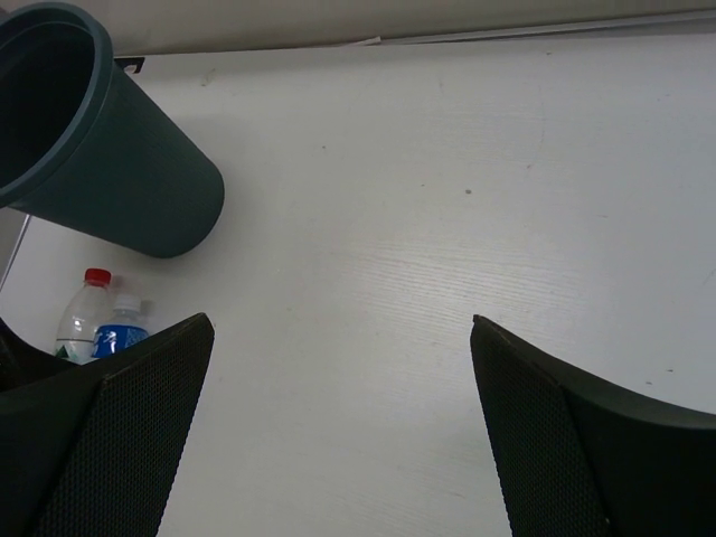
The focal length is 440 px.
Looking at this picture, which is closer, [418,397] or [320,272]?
[418,397]

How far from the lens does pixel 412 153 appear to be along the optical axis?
21.68 inches

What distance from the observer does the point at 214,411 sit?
529mm

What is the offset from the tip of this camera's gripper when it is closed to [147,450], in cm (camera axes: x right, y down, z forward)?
(-4.6, 2.6, -4.3)

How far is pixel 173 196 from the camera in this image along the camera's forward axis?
522mm

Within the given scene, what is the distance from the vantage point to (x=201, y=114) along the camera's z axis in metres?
0.681

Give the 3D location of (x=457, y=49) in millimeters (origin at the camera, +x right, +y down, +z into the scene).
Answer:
(131, -299, 576)

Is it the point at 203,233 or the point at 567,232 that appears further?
the point at 203,233

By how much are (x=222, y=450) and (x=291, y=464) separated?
3.58 inches

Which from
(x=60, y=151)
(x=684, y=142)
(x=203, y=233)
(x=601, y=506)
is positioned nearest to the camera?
(x=601, y=506)

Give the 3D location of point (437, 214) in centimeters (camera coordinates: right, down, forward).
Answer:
(9.4, -7.2, 51.7)

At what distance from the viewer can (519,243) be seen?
18.86 inches

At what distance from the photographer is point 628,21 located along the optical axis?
517 mm

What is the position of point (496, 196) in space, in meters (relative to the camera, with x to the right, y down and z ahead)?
(0.158, -0.091, 0.503)

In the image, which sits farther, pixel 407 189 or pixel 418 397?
pixel 407 189

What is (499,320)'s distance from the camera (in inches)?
18.18

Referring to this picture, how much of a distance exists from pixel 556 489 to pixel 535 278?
40.9 centimetres

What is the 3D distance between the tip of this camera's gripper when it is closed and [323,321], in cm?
37.5

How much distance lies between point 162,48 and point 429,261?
612 millimetres

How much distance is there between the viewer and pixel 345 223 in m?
0.551

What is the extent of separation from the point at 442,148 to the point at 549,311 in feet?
0.767

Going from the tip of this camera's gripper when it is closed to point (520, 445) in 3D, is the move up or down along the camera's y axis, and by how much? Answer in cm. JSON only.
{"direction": "down", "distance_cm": 2.4}

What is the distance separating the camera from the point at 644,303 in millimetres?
426

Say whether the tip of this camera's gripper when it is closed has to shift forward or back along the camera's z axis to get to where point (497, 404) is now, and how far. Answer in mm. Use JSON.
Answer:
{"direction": "back", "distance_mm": 29}

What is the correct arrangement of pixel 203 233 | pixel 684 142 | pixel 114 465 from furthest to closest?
1. pixel 203 233
2. pixel 684 142
3. pixel 114 465

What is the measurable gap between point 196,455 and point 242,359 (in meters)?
0.124

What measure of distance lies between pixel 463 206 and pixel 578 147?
0.469 ft
